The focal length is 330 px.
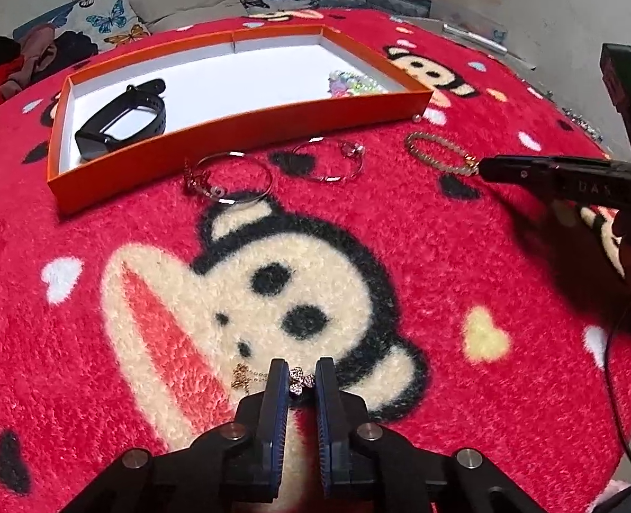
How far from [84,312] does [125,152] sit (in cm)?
9.1

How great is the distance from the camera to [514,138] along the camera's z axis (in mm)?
282

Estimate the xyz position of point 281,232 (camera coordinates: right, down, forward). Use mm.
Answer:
(-18, -13, 170)

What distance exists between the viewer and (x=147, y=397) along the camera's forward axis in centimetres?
11.4

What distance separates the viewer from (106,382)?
114mm

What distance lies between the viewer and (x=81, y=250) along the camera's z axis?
150mm

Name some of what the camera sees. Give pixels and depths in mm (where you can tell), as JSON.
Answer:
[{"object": "gold chain", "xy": [241, 376]}, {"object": "orange tray", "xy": [245, 129], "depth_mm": 195}, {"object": "pearl bracelet", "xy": [441, 153]}, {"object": "black smart band", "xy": [121, 119]}]

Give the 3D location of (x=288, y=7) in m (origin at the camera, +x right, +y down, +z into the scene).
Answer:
(-0.143, -1.483, 1.509)

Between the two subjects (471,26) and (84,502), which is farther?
(471,26)

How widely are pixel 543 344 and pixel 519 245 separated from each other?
7.1cm

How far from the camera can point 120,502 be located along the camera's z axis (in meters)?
0.041

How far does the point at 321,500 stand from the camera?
0.099m

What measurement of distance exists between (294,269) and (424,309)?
67mm

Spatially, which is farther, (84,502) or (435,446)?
(435,446)

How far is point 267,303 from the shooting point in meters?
0.146

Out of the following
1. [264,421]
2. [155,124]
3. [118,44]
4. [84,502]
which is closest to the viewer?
[84,502]

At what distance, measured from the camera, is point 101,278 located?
0.142 metres

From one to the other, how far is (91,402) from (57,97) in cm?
36.2
